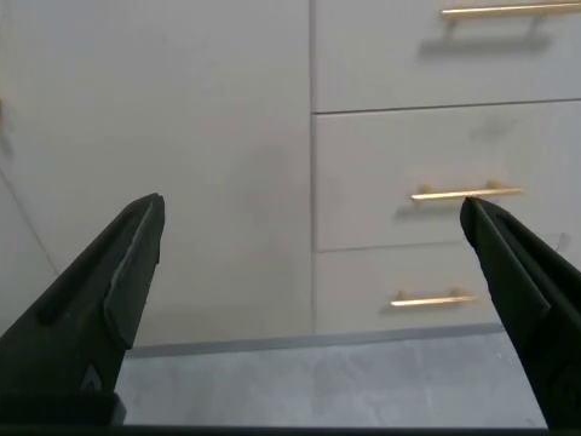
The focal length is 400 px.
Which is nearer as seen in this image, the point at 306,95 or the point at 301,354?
the point at 306,95

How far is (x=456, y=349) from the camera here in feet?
2.487

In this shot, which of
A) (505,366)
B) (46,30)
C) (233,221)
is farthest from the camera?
(505,366)

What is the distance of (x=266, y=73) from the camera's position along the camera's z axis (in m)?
0.419

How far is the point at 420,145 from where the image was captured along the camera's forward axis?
0.481 m

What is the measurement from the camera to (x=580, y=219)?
1.879 ft

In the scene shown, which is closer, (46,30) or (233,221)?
(46,30)

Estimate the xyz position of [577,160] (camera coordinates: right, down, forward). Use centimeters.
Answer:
(37.1, -7.4, 51.3)

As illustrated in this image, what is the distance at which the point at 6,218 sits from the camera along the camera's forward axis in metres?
0.523

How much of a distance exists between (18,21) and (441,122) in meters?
0.453

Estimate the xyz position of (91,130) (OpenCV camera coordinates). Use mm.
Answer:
(-226, -100, 449)

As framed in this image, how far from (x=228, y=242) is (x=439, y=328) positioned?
1.509 ft

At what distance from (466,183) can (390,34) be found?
0.730ft

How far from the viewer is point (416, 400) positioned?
70.8cm

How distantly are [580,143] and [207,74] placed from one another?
1.513 feet

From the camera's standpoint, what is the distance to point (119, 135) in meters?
0.454

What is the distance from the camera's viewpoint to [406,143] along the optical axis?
477 mm

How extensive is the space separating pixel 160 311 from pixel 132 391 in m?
0.232

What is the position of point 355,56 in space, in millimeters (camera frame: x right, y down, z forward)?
(68, -168, 414)

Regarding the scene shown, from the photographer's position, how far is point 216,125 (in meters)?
0.451

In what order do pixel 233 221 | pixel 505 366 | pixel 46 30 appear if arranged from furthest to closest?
1. pixel 505 366
2. pixel 233 221
3. pixel 46 30

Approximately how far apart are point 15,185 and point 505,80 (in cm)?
59.6
